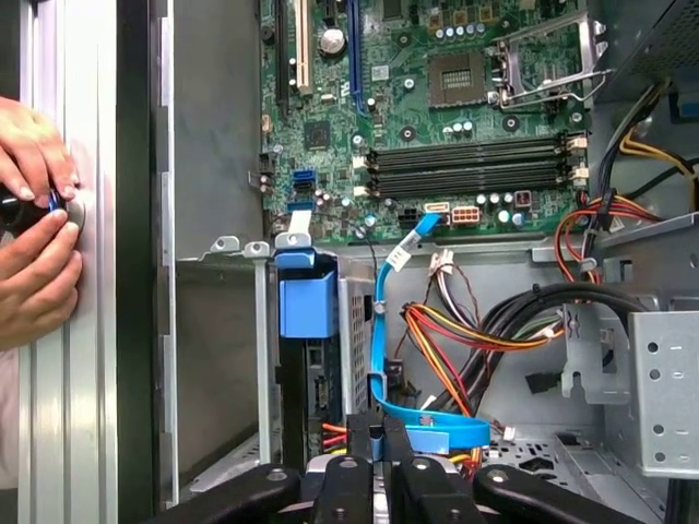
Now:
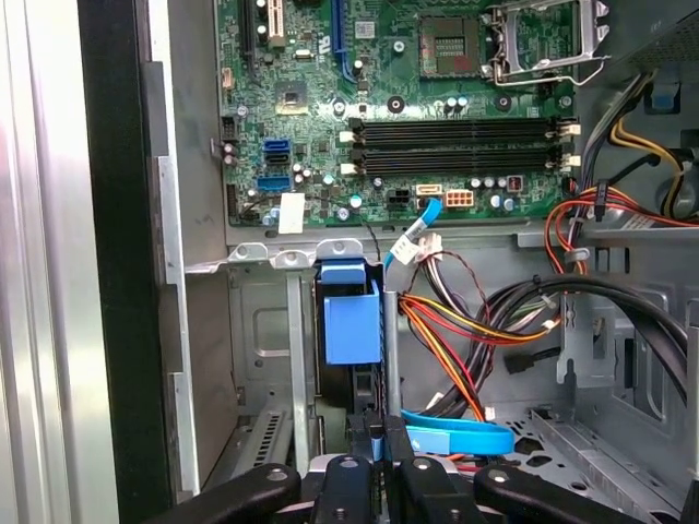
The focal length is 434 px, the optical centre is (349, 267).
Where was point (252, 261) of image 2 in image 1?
[229, 252]
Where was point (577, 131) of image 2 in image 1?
[582, 144]
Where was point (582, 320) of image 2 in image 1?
[588, 331]
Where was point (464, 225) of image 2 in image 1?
[477, 241]
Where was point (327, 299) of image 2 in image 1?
[282, 282]
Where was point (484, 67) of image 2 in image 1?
[490, 93]
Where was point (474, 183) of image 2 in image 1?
[480, 200]
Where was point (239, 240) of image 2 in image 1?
hidden
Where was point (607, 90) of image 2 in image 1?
[626, 103]
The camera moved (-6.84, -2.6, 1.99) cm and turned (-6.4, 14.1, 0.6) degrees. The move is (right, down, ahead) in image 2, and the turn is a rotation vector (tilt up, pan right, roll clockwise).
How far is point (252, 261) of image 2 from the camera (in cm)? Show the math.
Match in image 1: (229, 252)
Lens distortion: small
Corrected for the turn = (229, 252) rotated by (6.4, -14.1, -0.6) degrees = (100, 201)
Parallax in x = 100 - 252 = -152 px
Pixels from centre = 100 - 349 = -249 px
Depth = (focal length * move right - pixels from centre * move ahead) / parallax = (434 * (-6.84) - (-249) * 1.99) / (-152) = (-2968.56 - (-495.51)) / (-152) = -2473.05 / (-152) = 16.3 cm
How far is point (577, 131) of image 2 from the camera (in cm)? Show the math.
Match in image 1: (582, 144)
Lens distortion: small
Corrected for the turn = (582, 144) rotated by (6.4, -14.1, -0.6) degrees = (463, 102)
Parallax in x = 463 - 577 = -114 px
Pixels from centre = 463 - 349 = 114 px
Depth = (focal length * move right - pixels from centre * move ahead) / parallax = (434 * (-6.84) - 114 * 1.99) / (-114) = (-2968.56 - 226.86) / (-114) = -3195.42 / (-114) = 28.0 cm
